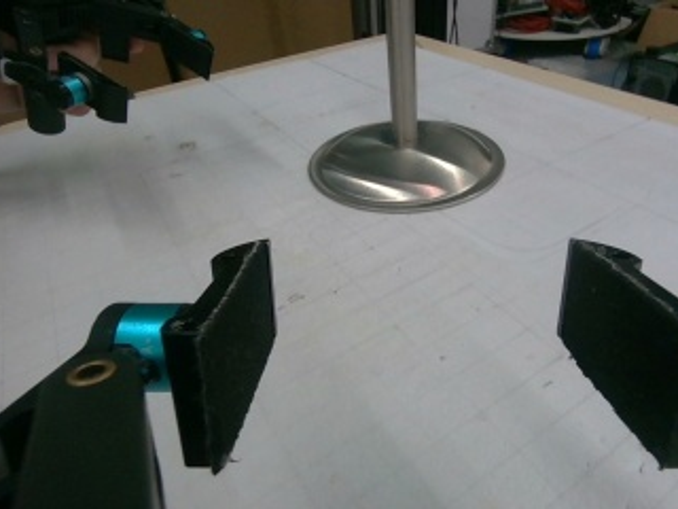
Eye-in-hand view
Question: Let me know the depth of the point at [155, 323].
Answer: The depth is 7.7 cm.

Question: what depth is the point at [244, 457] at
Answer: The camera is 17.9 cm from the point at [244, 457].

Question: Would you say the point at [320, 404] lies more than 9.5 cm from where the camera is?
Answer: Yes

Question: How far does the point at [384, 130] lie from the point of view of this shot?
Answer: It's 37.7 cm away.

Question: distance the point at [384, 130] and the point at [397, 427]
Answer: Straight line: 26.0 cm.

